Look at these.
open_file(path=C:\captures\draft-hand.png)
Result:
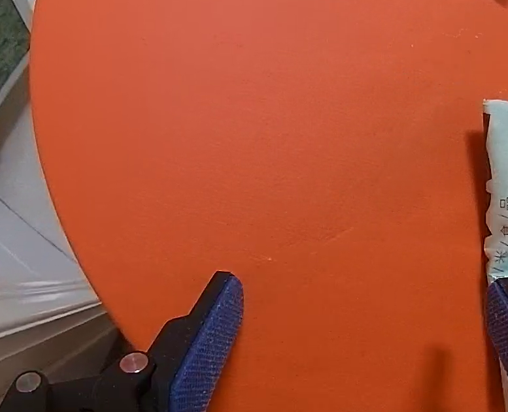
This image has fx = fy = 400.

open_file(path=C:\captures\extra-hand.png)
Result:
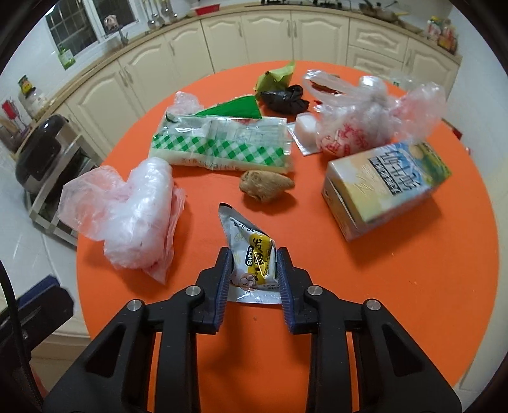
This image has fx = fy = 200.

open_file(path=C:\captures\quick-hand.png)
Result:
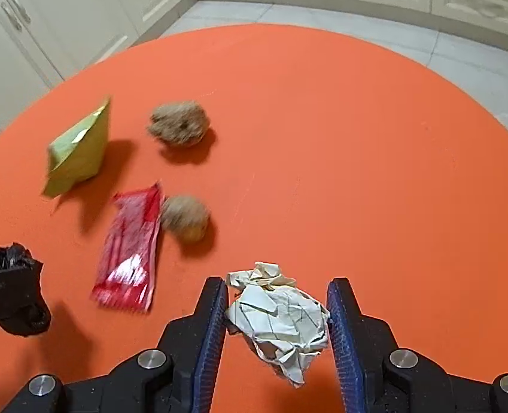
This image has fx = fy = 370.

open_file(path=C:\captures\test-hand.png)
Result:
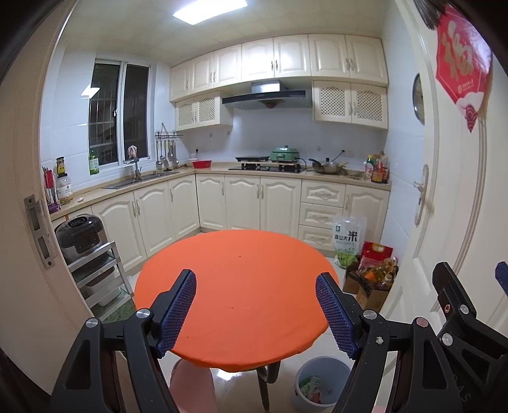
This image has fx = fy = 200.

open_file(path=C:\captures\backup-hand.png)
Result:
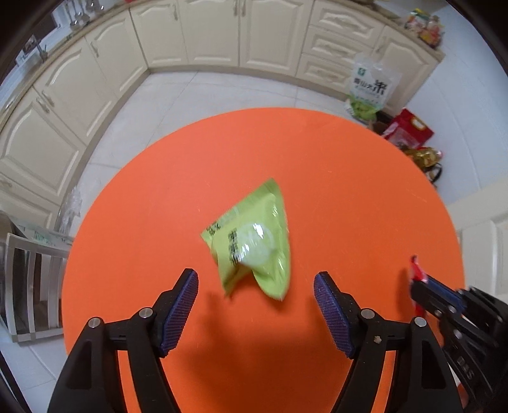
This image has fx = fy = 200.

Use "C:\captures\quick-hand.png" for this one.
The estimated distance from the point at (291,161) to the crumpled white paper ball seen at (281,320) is 4.8 in.
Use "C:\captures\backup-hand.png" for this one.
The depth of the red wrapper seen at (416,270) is 5.4 in.
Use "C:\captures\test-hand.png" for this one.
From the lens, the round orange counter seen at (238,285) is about 17.1 in away.
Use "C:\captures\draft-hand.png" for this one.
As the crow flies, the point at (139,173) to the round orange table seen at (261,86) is 2.1 in.
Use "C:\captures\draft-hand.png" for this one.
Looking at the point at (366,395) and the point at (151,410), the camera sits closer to the point at (151,410).
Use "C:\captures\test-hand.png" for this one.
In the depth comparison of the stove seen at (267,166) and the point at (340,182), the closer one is the point at (340,182).
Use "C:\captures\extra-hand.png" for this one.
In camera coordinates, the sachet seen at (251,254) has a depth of 4.7 in.
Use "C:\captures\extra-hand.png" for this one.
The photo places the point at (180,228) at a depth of 5.8 in.
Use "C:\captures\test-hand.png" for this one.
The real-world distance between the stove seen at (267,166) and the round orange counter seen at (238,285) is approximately 70.3 in.
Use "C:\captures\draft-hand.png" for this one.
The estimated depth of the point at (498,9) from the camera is 6.6 in.
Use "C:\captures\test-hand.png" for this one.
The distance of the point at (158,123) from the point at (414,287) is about 112.2 in.
